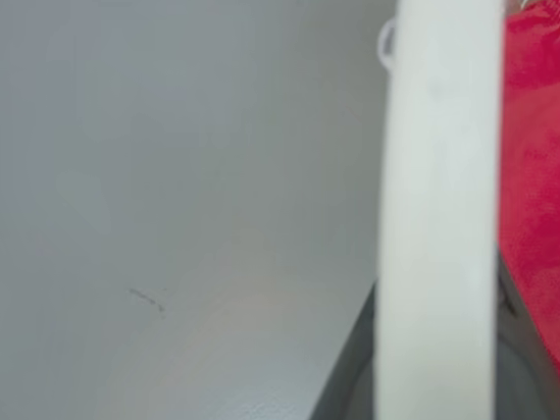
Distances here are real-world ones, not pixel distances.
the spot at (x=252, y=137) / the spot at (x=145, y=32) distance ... 0.059 m
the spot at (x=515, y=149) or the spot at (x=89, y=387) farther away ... The spot at (x=89, y=387)
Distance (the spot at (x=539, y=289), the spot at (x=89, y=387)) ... 0.184 m
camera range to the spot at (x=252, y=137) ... 0.209 m
